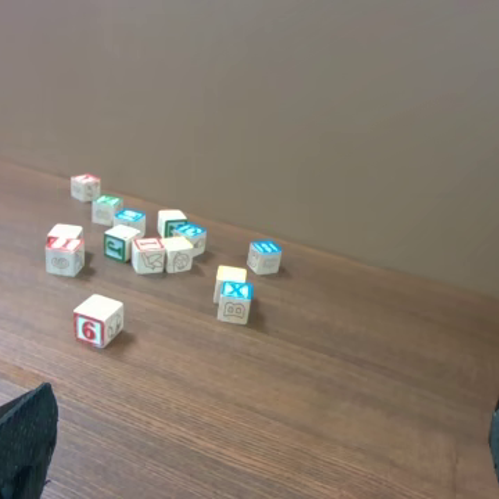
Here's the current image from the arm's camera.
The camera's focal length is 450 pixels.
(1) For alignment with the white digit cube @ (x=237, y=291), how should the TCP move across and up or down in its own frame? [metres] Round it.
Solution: The alignment correction needed for the white digit cube @ (x=237, y=291) in the gripper's frame is 0.04 metres to the left and 0.15 metres down.
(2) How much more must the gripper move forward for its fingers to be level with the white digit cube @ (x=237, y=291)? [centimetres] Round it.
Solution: Still 31 centimetres.
